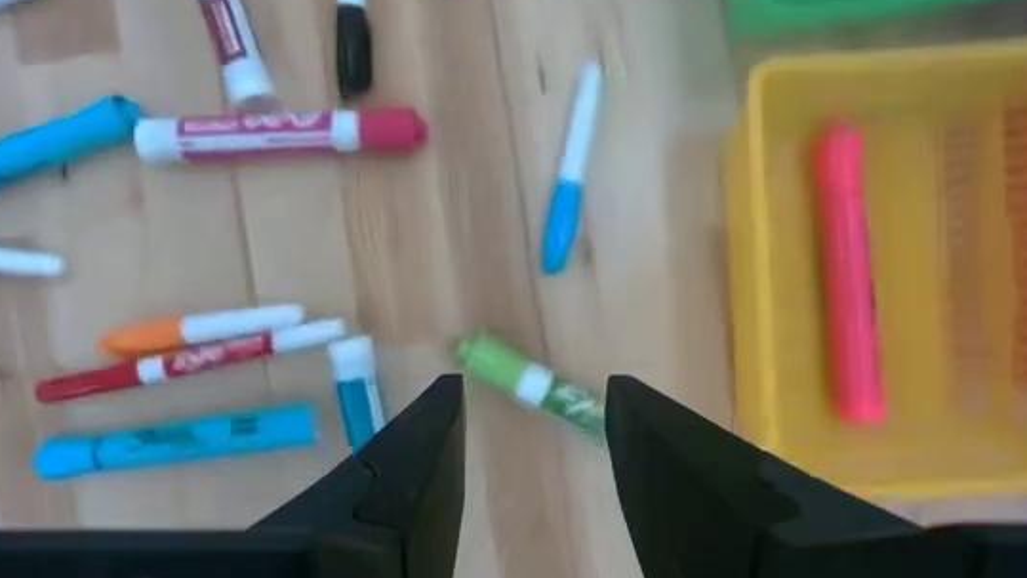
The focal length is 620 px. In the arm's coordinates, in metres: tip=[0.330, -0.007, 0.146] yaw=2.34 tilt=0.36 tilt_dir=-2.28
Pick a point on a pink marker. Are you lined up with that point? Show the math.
Pink marker: at (846, 268)
Where the gripper would land: (513, 332)
Gap right in the picture: about 0.133 m
Gap up in the picture: about 0.028 m
Picture right, in the arm's axes = (cos(yaw), sin(yaw)) = (cos(2.34), sin(2.34)) = (-0.696, 0.718)
Picture up, in the arm's axes = (-sin(yaw), cos(yaw)) = (-0.718, -0.696)
Move = gap right * picture right + gap up * picture up = 0.133 * (-0.696, 0.718) + 0.028 * (-0.718, -0.696) = (-0.113, 0.076) m
Goal = tip + move = (0.330, -0.007) + (-0.113, 0.076) = (0.217, 0.069) m
Length of the move = sqrt((-0.113)^2 + 0.076^2) = 0.136 m
Lined up (within 0.02 m)? 0.136 >= 0.02, so no
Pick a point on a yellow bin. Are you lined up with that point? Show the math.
Yellow bin: at (1003, 458)
Where the gripper would land: (513, 332)
Gap right in the picture: about 0.182 m
Gap up in the picture: about -0.043 m
Picture right, in the arm's axes = (cos(yaw), sin(yaw)) = (cos(2.34), sin(2.34)) = (-0.696, 0.718)
Picture up, in the arm's axes = (-sin(yaw), cos(yaw)) = (-0.718, -0.696)
Move = gap right * picture right + gap up * picture up = 0.182 * (-0.696, 0.718) + (-0.043) * (-0.718, -0.696) = (-0.096, 0.161) m
Goal = tip + move = (0.330, -0.007) + (-0.096, 0.161) = (0.234, 0.154) m
Length of the move = sqrt((-0.096)^2 + 0.161^2) = 0.187 m
Lined up (within 0.02 m)? 0.187 >= 0.02, so no
